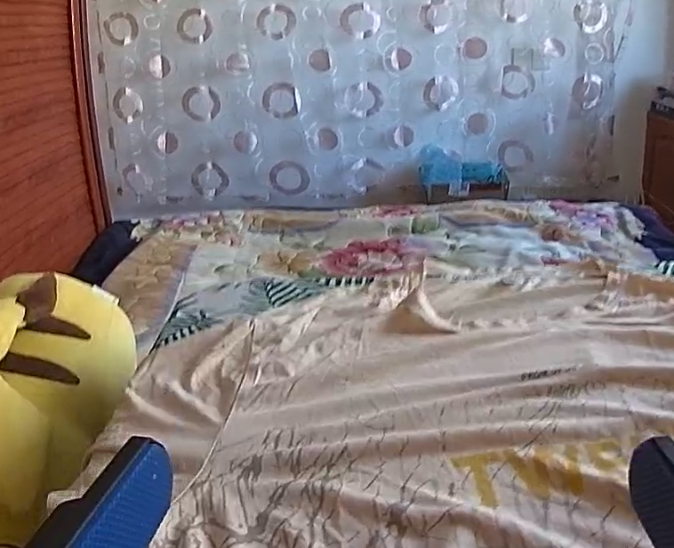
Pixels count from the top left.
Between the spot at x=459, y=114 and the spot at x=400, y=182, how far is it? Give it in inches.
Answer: 14.4 inches.
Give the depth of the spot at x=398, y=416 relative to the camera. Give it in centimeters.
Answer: 35.3 centimeters.
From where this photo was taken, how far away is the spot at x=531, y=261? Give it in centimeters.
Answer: 121.4 centimeters.
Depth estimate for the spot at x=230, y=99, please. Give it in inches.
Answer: 80.7 inches.
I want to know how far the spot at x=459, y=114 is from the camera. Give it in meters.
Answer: 2.090 meters.
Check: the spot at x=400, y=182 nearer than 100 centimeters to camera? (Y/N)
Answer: N.
